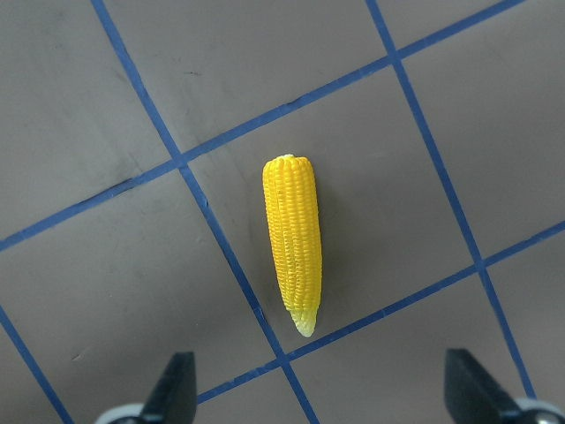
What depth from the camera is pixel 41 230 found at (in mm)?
410

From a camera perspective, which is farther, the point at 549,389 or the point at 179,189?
the point at 549,389

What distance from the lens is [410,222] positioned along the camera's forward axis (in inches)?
17.04

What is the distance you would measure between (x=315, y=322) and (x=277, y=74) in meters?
0.252

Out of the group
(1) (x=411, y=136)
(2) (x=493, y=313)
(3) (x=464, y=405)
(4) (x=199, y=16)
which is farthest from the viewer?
(2) (x=493, y=313)

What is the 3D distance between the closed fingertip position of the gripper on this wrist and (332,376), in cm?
32.0

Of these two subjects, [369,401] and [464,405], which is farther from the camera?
[369,401]

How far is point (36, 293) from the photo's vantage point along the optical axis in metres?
0.419

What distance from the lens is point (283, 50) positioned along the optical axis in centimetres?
40.0

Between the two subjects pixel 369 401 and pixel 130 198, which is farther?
pixel 369 401

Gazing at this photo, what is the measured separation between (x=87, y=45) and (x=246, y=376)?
1.226 ft

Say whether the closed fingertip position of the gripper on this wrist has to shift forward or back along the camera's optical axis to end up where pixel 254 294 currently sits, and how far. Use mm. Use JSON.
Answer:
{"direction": "forward", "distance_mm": 274}

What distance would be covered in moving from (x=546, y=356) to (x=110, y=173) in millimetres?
517

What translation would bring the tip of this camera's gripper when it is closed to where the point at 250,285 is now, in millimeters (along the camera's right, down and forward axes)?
(-50, 20, 272)

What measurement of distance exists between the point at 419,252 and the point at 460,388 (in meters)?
0.319

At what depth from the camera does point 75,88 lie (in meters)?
0.393

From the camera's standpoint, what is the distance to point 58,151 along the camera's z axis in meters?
0.400

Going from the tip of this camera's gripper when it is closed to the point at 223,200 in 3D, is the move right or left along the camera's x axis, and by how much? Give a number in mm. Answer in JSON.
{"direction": "left", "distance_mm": 76}

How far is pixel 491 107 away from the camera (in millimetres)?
420

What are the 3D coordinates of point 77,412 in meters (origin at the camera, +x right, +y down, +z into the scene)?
(-0.226, 0.217, 0.440)

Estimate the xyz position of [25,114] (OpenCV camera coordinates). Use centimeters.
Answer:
(-25.3, -9.4, 39.3)

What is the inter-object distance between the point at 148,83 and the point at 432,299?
370mm

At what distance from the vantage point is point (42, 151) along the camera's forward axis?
399 mm

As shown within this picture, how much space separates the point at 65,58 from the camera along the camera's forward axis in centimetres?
38.9

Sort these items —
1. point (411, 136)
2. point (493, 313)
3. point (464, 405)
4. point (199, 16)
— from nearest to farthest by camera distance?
point (464, 405), point (199, 16), point (411, 136), point (493, 313)

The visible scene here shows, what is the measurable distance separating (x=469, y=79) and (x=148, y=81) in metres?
0.320

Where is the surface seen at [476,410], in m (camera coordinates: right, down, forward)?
(0.056, 0.059, 0.121)
